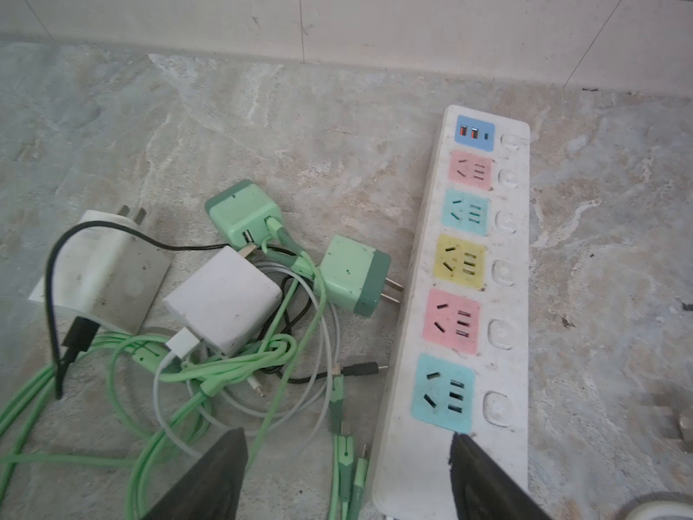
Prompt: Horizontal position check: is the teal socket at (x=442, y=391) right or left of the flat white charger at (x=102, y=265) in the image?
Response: right

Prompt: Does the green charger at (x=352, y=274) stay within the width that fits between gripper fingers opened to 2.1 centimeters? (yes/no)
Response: no

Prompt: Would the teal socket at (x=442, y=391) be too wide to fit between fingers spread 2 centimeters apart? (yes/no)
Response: yes

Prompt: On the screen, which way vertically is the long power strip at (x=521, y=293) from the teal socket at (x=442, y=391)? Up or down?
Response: up

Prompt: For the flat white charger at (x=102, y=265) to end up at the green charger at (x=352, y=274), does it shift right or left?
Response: right

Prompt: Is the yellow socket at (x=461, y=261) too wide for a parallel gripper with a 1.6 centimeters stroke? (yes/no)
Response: yes

